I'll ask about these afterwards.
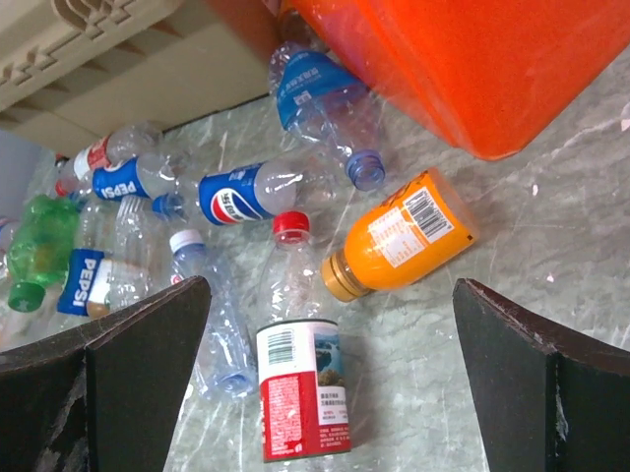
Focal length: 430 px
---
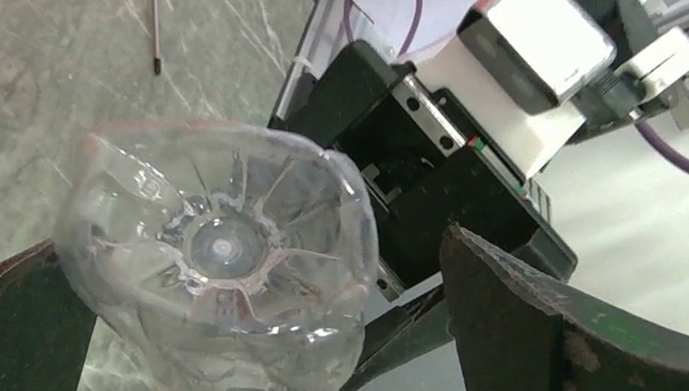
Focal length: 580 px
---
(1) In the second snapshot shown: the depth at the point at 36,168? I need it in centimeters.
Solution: 38 cm
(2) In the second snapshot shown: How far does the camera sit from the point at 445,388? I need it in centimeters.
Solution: 64 cm
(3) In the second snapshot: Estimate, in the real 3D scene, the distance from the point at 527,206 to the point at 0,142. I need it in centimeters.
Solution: 34 cm
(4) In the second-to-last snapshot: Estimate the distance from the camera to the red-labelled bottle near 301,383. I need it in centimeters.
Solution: 29 cm
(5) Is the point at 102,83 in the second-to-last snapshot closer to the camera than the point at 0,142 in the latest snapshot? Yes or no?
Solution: no
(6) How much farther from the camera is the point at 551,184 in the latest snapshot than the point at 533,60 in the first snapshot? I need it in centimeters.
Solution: 88 cm
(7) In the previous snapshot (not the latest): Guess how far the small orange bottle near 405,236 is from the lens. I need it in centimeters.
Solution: 29 cm
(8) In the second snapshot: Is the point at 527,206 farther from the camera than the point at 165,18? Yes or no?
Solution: no
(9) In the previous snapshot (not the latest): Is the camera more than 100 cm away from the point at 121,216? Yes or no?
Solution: no
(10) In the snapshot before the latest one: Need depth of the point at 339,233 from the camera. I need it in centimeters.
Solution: 39 cm
